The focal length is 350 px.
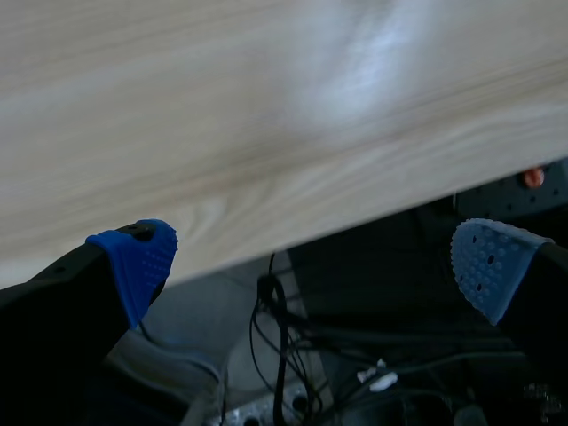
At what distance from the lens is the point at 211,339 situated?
2.899ft

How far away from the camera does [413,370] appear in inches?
14.47

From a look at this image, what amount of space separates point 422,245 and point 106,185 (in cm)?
34.4

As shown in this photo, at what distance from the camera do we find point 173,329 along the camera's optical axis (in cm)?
88.3

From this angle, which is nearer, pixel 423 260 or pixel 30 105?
pixel 30 105

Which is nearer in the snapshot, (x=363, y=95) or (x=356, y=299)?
(x=363, y=95)

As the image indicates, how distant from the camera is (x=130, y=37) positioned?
0.623 ft

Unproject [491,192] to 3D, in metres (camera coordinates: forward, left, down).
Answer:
(0.409, -0.241, -0.033)

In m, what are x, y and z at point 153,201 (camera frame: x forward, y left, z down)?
(0.182, 0.070, -0.010)

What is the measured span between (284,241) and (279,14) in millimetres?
127

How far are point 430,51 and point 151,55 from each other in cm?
15.5

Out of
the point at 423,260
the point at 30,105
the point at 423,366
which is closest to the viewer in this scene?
the point at 30,105

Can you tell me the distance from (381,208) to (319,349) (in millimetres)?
252

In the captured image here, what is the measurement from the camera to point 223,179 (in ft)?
0.61

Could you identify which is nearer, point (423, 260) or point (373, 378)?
point (373, 378)

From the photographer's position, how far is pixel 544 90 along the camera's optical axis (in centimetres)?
19.5

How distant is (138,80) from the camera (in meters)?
0.19

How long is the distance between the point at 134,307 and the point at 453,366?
40.1 cm

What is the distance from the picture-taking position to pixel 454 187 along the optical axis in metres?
0.19

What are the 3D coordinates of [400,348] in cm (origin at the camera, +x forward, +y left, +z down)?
(38.5, -12.6, 14.2)

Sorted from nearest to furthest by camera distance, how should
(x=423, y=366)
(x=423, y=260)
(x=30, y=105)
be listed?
(x=30, y=105)
(x=423, y=366)
(x=423, y=260)

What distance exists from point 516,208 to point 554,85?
25.4cm

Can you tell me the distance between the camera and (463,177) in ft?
0.62
